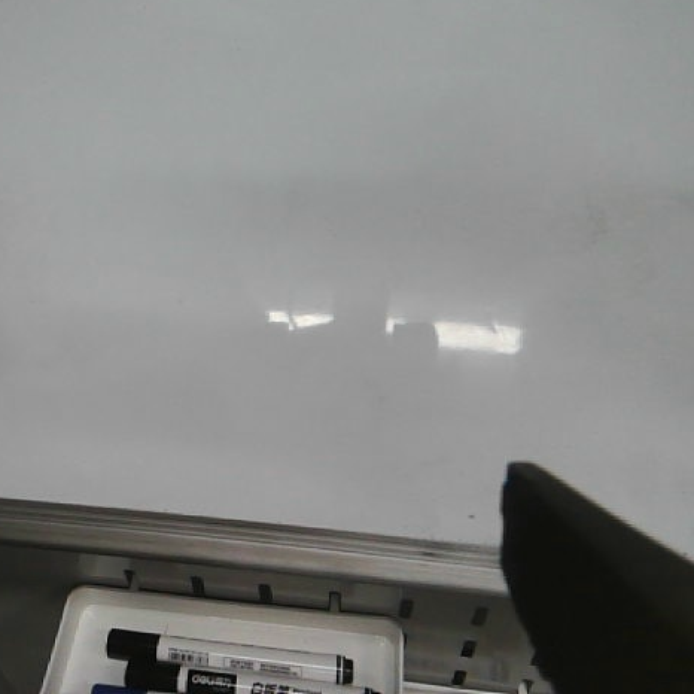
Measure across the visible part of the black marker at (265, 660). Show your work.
True span ≈ 14.4 cm
Edges: (108, 642), (354, 671)
Span in pixels = √((354 - 108)² + (671 - 642)²) = 248 px
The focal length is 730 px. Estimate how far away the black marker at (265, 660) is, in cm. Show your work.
Distance from the camera = focal length × true span / span in pixels = 730 × 14.4 / 248 = 42.4 cm
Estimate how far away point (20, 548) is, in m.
0.320
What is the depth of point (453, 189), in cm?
28.7
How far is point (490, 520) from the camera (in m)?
0.292
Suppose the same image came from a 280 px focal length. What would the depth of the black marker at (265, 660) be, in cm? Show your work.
Distance from the camera = focal length × true span / span in pixels = 280 × 14.4 / 248 = 16.3 cm
